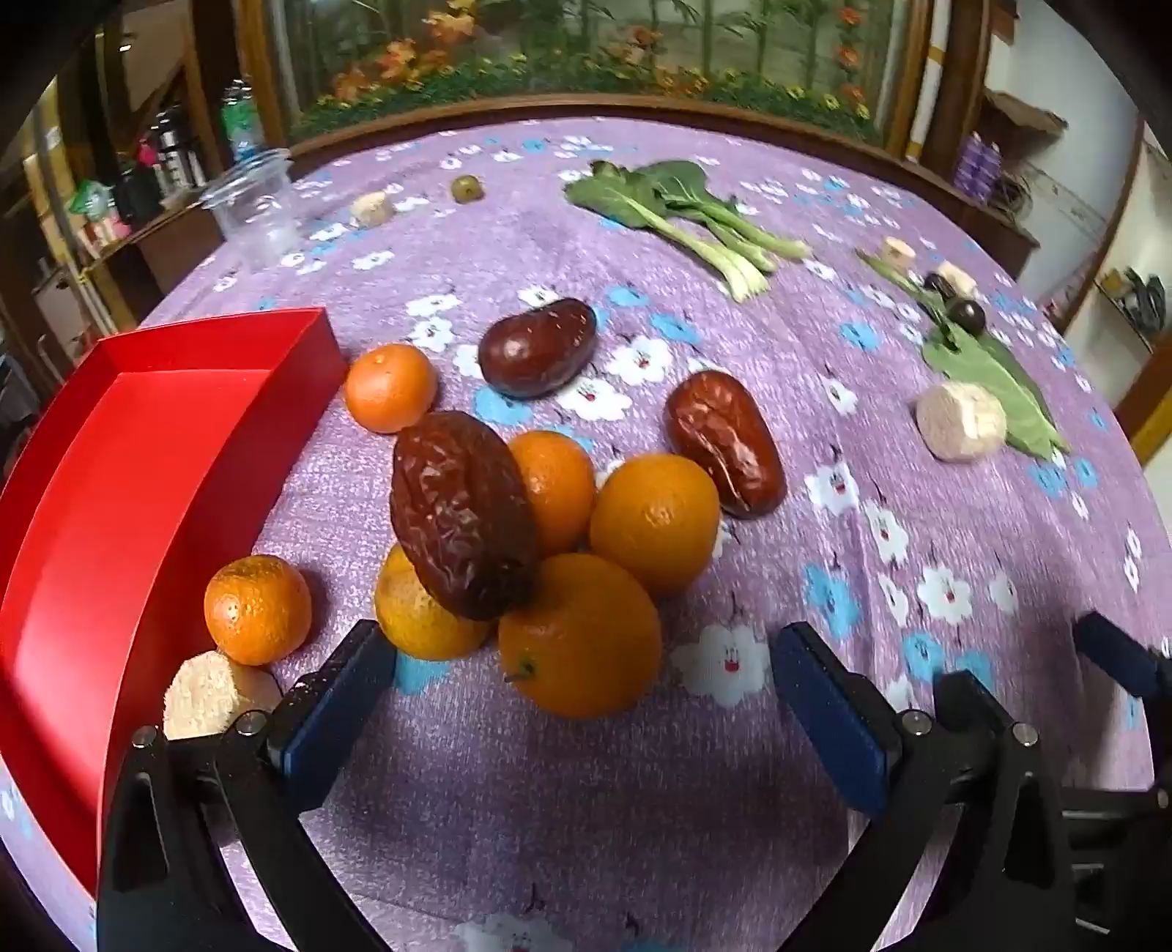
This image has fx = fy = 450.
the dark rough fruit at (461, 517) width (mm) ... 26
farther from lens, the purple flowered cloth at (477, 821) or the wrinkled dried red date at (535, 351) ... wrinkled dried red date
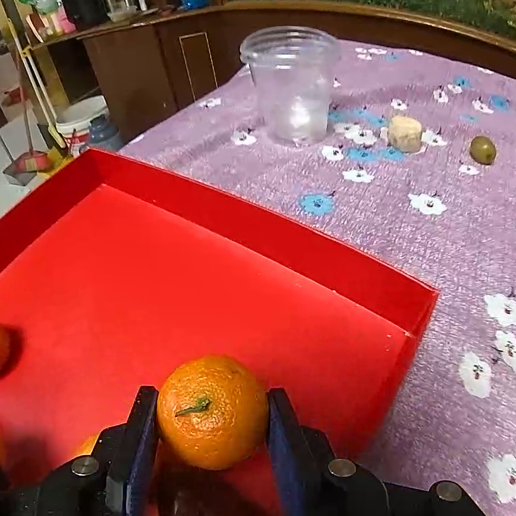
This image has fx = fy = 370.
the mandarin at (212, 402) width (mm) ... 34
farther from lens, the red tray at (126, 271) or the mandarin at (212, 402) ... red tray
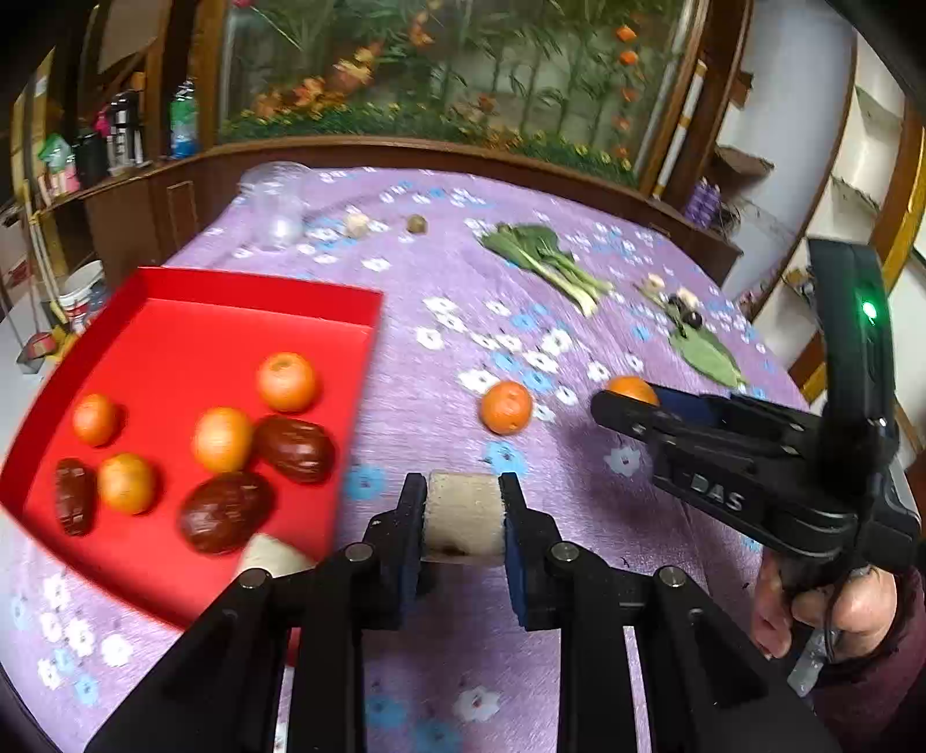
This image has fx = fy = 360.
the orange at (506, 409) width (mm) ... 33
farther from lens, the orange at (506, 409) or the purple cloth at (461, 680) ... orange
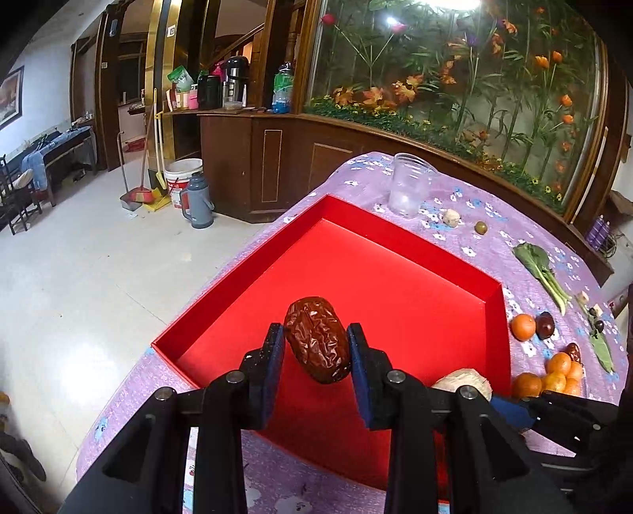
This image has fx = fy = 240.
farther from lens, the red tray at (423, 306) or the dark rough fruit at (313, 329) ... red tray
